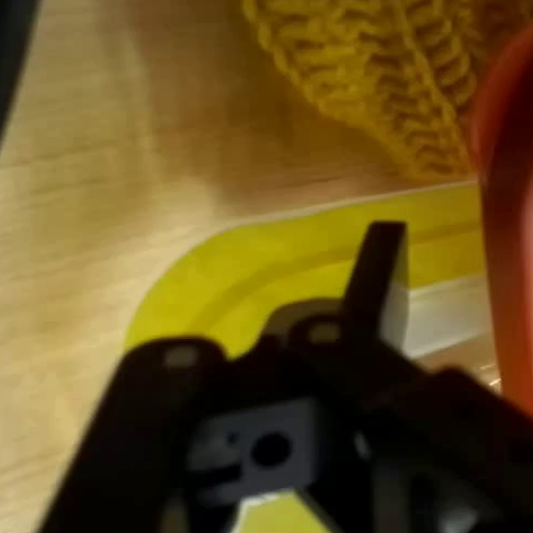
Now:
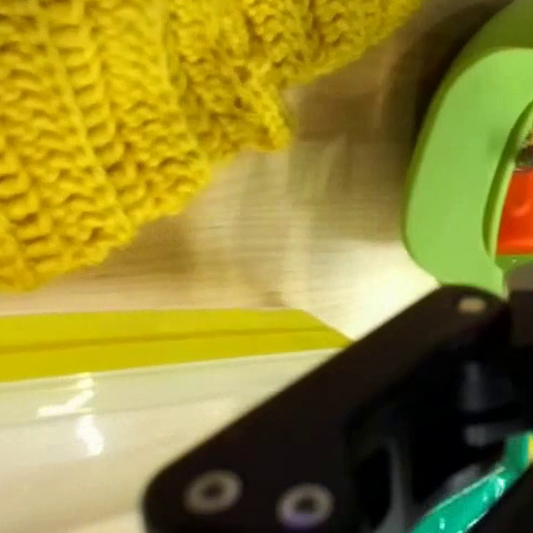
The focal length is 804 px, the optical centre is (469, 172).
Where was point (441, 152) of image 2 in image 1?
out of view
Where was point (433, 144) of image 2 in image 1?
out of view
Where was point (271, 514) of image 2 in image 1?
on the gripper
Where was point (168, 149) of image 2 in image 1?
out of view
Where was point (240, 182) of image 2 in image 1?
out of view
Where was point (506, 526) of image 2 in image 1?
on the gripper
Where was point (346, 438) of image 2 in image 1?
on the gripper
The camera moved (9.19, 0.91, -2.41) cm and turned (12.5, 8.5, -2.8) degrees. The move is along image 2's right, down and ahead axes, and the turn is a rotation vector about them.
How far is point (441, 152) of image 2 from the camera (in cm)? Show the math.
Same point in image 1: out of view, so can't triangulate
Estimated depth ~ 26.3 cm
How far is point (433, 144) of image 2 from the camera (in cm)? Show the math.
Same point in image 1: out of view, so can't triangulate
Estimated depth ~ 26.1 cm
